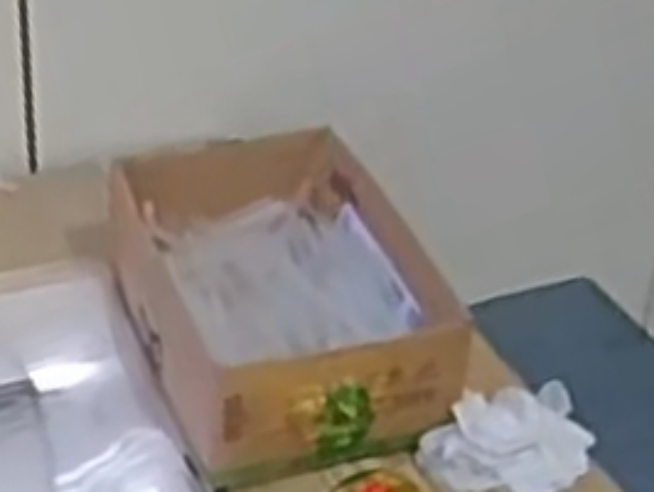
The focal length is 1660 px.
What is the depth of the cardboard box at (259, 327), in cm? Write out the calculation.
Edge pixels: (257, 138), (332, 464)
True size ≈ 16.1 cm
Size in the image = √((332 - 257)² + (464 - 138)²) = 335 px
Distance from the camera = focal length × true size / size in the image = 1660 × 16.1 / 335 = 79.8 cm
